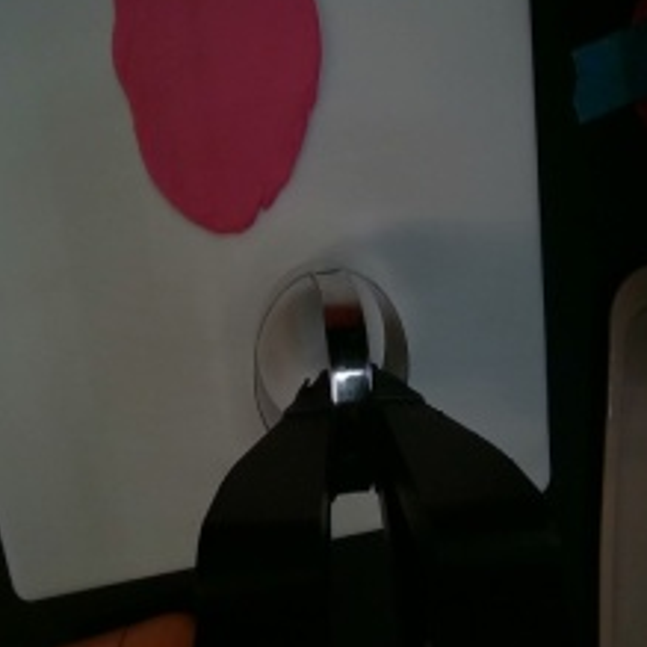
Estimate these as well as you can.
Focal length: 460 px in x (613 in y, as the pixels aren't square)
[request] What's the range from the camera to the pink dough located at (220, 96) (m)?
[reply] 0.208 m
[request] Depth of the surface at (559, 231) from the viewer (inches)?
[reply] 8.9 in
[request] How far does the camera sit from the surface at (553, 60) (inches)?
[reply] 8.5 in
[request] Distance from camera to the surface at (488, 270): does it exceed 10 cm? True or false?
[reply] true
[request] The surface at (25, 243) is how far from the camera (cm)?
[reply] 21.4 cm
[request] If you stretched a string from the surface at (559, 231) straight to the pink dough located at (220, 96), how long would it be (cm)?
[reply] 16.9 cm
